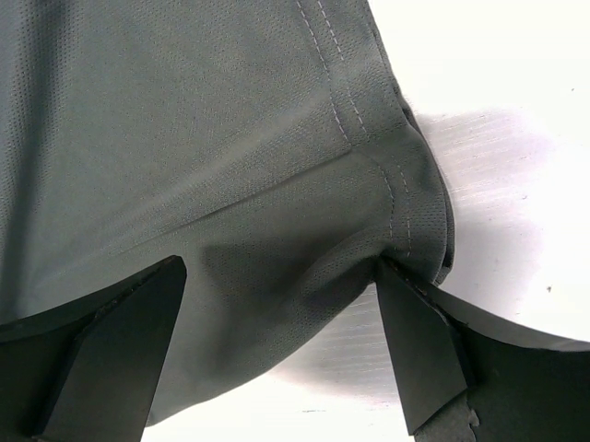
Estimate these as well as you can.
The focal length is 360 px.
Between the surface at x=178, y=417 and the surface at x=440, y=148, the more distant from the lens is the surface at x=178, y=417.
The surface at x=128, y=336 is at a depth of 10.1 cm.
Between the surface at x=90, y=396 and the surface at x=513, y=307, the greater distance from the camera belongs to the surface at x=513, y=307.
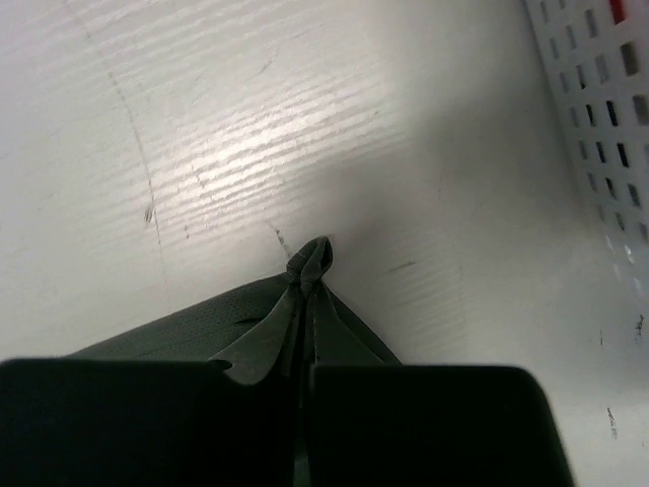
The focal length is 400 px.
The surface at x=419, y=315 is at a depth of 15.4 cm.
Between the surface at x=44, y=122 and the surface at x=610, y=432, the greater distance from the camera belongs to the surface at x=610, y=432.
